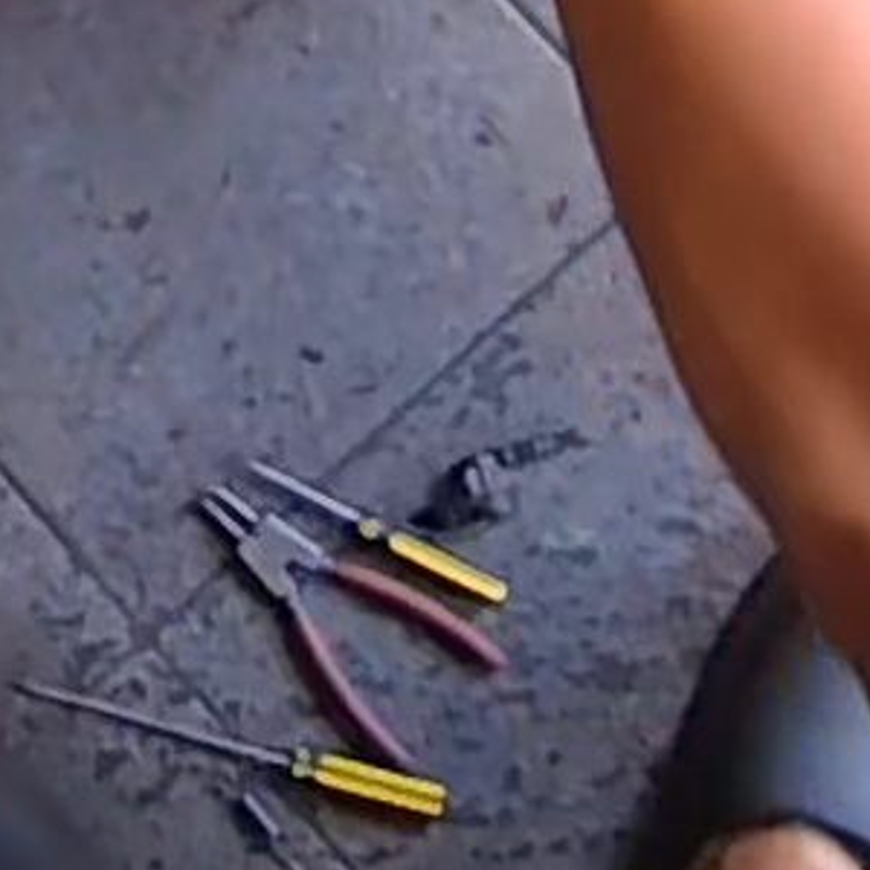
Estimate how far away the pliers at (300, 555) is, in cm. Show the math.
Edges: (200, 490), (416, 773)
True span across the view: about 15.1 cm
Span in pixels = sqrt((416 - 200)^2 + (773 - 490)^2) = 356 px
Focal length: about 1900 px
Distance from the camera = focal length * true span / span in pixels = 1900 * 15.1 / 356 = 80.6 cm
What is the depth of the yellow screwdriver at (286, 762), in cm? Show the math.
Edges: (19, 683), (450, 805)
True span across the view: about 18.9 cm
Span in pixels = sqrt((450 - 19)^2 + (805 - 683)^2) = 448 px
Distance from the camera = focal length * true span / span in pixels = 1900 * 18.9 / 448 = 80.2 cm
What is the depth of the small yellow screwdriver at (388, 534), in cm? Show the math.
Edges: (245, 465), (508, 598)
True span across the view: about 12.3 cm
Span in pixels = sqrt((508 - 245)^2 + (598 - 465)^2) = 295 px
Distance from the camera = focal length * true span / span in pixels = 1900 * 12.3 / 295 = 79.2 cm
